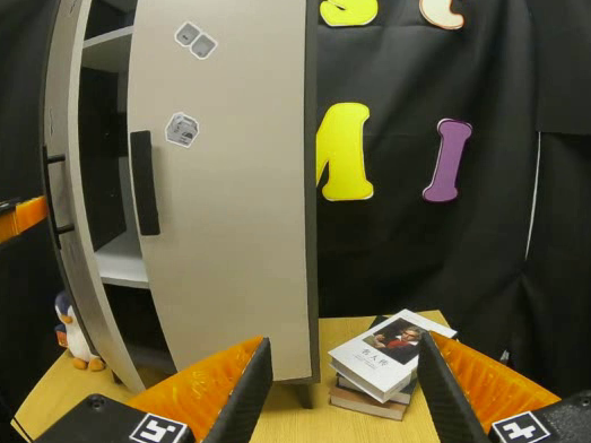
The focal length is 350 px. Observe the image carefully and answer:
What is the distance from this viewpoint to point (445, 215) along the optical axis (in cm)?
102.0

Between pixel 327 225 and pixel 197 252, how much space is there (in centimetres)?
61.0

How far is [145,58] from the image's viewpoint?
390 millimetres

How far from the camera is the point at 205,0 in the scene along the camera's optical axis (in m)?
0.36

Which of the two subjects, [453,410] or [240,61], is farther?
[240,61]

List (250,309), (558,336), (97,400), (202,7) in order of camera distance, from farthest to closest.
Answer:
(558,336) > (250,309) > (202,7) > (97,400)

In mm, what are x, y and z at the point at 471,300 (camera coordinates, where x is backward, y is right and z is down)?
(-1081, 625, 323)

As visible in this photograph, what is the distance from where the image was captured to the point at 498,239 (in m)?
1.01

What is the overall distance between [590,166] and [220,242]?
97.1 centimetres

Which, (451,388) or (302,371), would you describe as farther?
(302,371)

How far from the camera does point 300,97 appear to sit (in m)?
0.41

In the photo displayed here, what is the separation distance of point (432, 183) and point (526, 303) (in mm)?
614

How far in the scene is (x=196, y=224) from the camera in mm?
464

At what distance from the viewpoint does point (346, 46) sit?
0.90 m

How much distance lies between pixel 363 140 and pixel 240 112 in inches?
24.38

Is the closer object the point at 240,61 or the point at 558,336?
the point at 240,61

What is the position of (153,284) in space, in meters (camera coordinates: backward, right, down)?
(-0.491, -0.225, 0.109)

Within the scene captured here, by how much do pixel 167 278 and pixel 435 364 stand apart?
0.45m

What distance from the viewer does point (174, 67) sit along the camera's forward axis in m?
0.40

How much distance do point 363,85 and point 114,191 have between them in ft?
2.46

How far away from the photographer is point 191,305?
50.3 cm

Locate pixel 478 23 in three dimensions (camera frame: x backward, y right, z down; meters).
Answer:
(-0.830, 0.592, -0.778)

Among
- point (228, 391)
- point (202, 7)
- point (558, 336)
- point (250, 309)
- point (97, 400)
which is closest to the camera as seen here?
point (97, 400)
